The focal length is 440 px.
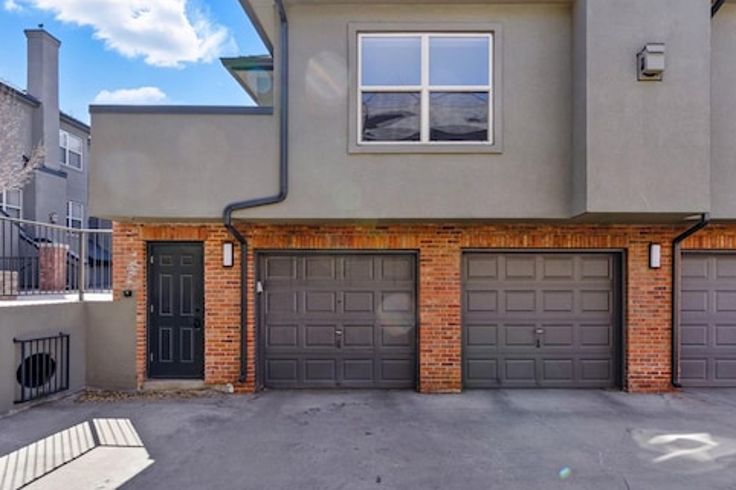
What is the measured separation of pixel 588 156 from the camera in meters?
5.58

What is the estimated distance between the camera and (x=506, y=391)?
22.0 feet

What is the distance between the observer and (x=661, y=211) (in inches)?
220

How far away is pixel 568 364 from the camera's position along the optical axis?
22.5ft

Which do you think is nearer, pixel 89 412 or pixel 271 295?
pixel 89 412

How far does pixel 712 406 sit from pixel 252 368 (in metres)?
6.74

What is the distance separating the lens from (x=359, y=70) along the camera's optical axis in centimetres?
652

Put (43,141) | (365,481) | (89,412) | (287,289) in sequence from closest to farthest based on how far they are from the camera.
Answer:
1. (365,481)
2. (89,412)
3. (287,289)
4. (43,141)

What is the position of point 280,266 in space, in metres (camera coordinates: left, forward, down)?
(1.41, 7.32, 0.36)

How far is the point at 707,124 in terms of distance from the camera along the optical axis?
554 centimetres

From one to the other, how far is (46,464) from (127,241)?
11.9 feet

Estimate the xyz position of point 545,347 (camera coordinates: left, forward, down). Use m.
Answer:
(-2.88, 6.88, 1.66)

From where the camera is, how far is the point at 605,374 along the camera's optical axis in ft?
22.3

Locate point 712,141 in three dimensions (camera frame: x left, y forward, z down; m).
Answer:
(-4.88, 6.06, -1.47)

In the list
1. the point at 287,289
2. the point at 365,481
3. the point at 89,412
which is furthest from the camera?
the point at 287,289

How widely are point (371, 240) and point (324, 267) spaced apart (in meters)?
0.91

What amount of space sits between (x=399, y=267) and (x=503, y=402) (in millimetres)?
2586

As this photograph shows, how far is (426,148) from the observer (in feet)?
20.6

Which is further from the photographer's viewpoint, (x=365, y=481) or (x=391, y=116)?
(x=391, y=116)

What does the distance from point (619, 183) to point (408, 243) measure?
10.0ft

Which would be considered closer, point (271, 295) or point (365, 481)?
point (365, 481)

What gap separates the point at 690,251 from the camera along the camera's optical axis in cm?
677

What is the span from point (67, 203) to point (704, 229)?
2091cm
